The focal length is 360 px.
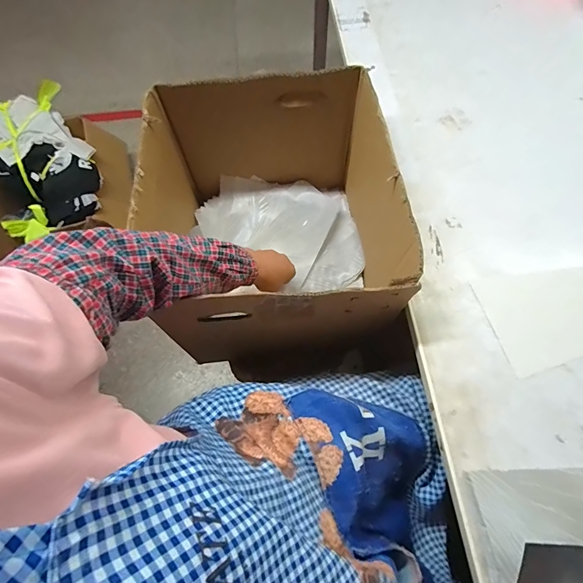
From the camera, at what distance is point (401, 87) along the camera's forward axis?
676 millimetres

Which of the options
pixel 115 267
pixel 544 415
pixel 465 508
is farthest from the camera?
pixel 544 415

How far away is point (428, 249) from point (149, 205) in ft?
1.33

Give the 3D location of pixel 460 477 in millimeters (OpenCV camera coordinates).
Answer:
(190, 208, 399)

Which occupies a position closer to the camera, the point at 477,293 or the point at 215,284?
the point at 215,284

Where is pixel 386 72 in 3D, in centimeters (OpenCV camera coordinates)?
(18.5, -42.6, 69.2)

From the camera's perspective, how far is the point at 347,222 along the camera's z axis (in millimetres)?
731

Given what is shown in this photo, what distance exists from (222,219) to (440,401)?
538 millimetres

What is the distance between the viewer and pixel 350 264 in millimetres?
704

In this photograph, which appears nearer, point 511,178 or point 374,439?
point 374,439

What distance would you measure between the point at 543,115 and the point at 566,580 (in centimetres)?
69.9

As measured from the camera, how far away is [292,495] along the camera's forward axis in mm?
363

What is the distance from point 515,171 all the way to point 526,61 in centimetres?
26.7

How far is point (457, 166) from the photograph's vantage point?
59.4cm

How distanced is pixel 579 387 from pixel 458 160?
15.08 inches

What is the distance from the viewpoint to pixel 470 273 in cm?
50.9

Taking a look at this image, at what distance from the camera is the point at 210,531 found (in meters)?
0.20

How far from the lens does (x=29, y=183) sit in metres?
1.25

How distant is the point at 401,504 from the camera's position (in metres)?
0.51

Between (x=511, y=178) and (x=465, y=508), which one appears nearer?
(x=465, y=508)

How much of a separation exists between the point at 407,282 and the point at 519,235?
0.853ft

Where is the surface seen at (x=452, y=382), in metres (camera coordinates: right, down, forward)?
(0.202, 0.114, 0.447)

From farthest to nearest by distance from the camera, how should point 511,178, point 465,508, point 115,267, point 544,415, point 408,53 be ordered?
point 408,53, point 511,178, point 544,415, point 465,508, point 115,267
